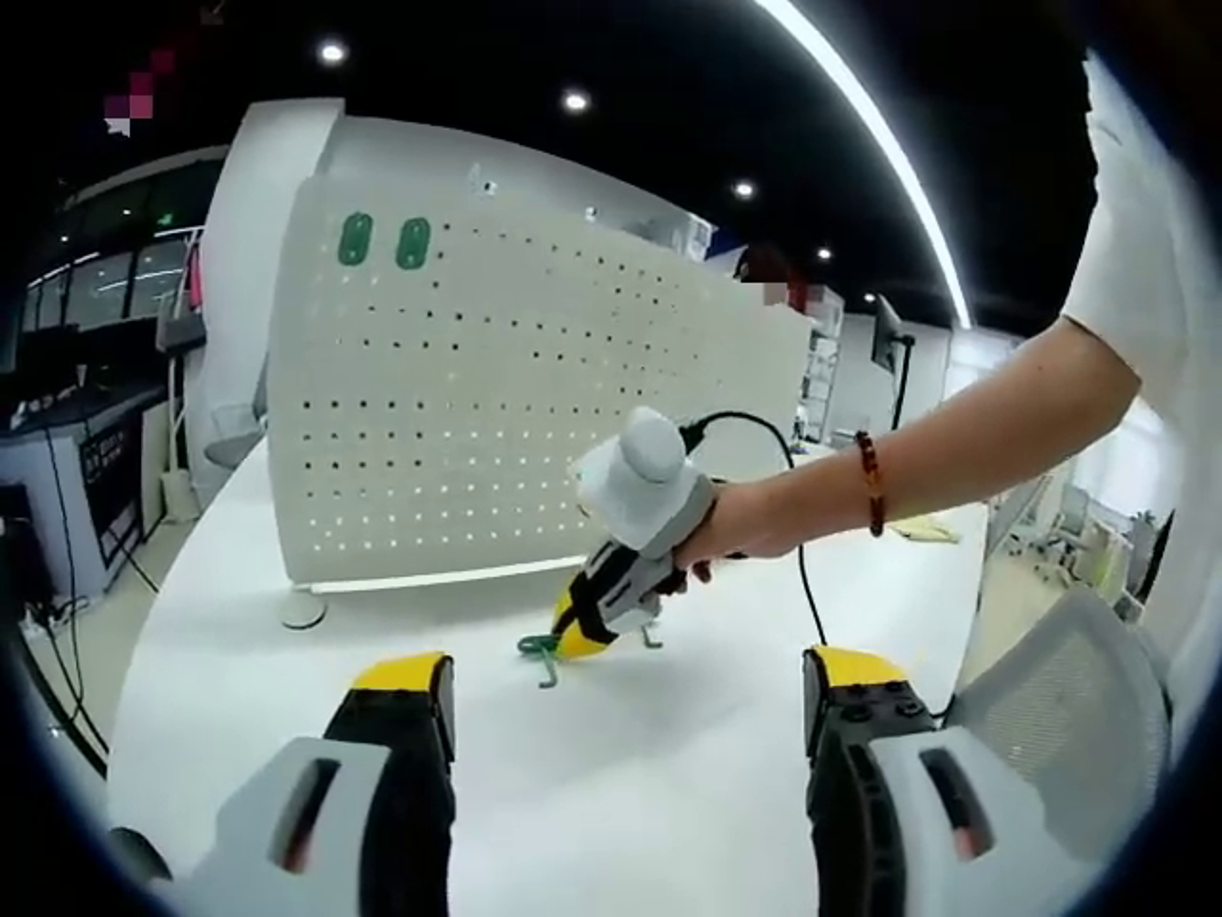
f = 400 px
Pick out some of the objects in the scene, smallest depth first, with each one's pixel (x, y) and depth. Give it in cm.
- beaded bracelet: [871, 470], 20.0 cm
- yellow object: [573, 644], 28.1 cm
- green metal hook: [541, 648], 30.1 cm
- white pegboard: [440, 367], 31.2 cm
- yellow object: [919, 528], 78.1 cm
- black monitor: [888, 333], 180.3 cm

